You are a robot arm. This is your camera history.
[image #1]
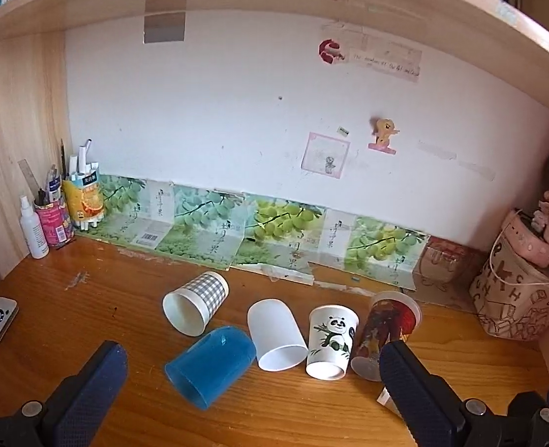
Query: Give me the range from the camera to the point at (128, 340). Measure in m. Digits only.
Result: 0.372
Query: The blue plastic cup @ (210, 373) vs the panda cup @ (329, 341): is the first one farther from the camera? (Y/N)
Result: N
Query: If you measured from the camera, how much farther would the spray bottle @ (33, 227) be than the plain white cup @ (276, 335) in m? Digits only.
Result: 0.084
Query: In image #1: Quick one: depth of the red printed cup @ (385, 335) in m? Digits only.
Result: 0.369
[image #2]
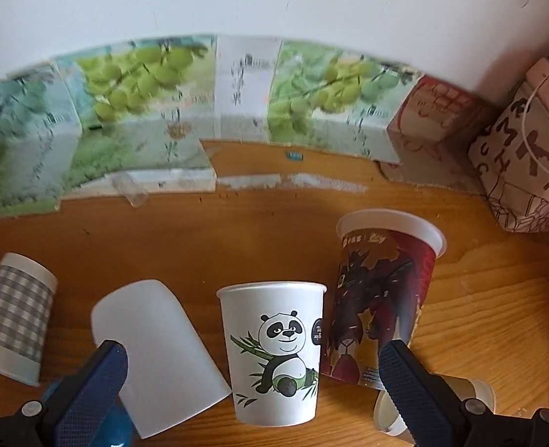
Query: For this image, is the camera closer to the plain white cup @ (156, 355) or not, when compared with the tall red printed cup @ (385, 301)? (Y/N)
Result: Y
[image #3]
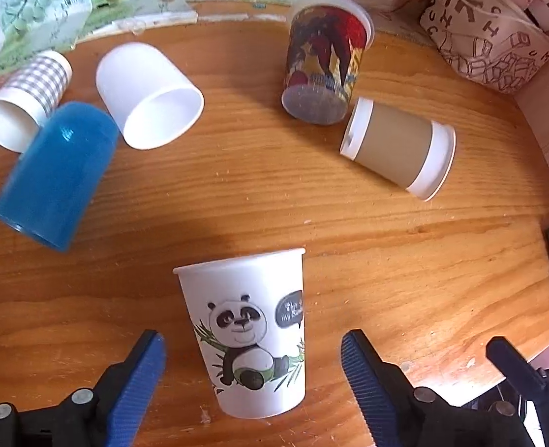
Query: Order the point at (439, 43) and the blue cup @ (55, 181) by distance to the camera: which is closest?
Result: blue cup @ (55, 181)
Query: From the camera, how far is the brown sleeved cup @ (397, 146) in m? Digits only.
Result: 0.213
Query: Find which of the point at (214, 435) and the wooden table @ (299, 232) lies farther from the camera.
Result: wooden table @ (299, 232)
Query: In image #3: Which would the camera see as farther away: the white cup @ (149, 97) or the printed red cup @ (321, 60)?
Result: printed red cup
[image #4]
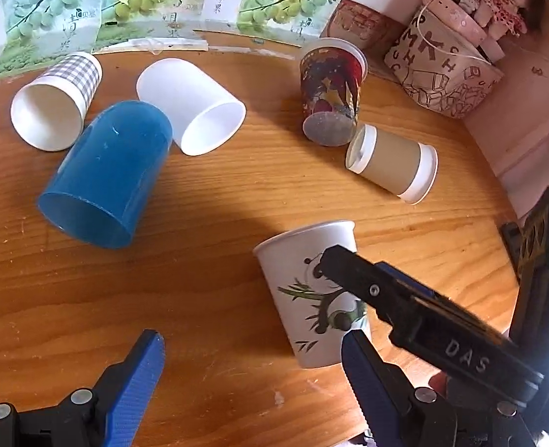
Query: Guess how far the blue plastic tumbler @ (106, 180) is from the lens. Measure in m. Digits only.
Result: 0.161
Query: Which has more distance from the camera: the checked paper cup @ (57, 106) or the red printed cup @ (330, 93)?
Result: red printed cup
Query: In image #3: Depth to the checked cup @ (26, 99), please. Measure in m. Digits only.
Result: 0.167
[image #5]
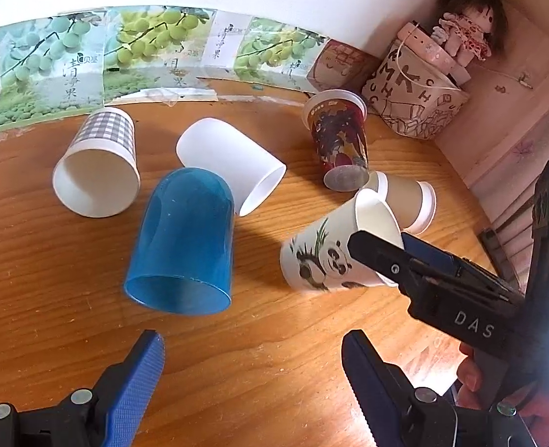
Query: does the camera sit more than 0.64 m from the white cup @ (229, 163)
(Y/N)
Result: N
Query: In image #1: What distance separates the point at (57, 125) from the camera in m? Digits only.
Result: 0.504
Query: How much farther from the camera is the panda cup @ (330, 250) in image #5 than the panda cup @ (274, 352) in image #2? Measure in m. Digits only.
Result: 0.056
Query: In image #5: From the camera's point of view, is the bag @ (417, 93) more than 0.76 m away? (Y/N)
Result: N
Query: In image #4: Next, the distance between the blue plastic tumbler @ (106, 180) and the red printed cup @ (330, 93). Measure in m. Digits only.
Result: 0.223
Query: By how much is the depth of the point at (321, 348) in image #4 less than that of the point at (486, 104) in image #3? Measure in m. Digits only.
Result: 0.197
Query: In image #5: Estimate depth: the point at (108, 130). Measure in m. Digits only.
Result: 0.206
